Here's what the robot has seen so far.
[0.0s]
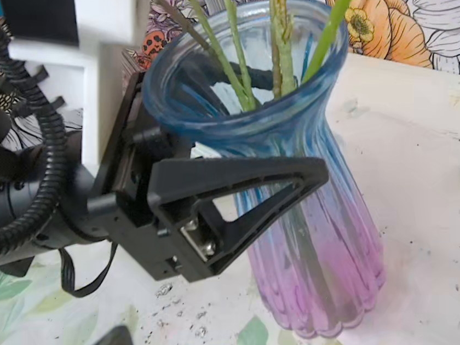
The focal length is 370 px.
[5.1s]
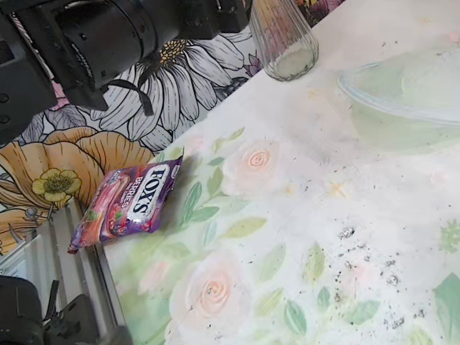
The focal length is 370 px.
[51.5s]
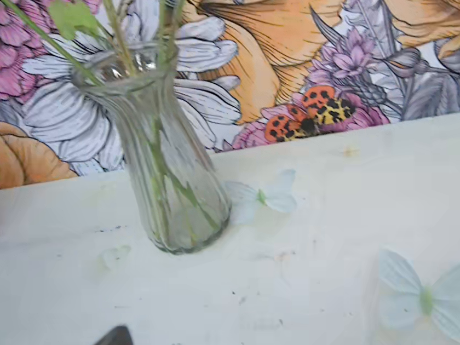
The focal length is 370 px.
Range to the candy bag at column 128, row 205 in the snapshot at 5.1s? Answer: about 56.6 centimeters
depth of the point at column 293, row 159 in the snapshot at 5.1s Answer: about 49.5 centimeters
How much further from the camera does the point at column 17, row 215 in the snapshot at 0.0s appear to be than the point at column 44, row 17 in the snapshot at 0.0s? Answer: about 6.0 centimeters
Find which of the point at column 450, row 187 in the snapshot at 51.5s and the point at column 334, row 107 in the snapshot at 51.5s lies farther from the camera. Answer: the point at column 334, row 107 in the snapshot at 51.5s
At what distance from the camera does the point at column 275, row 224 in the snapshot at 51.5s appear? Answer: about 46.6 centimeters
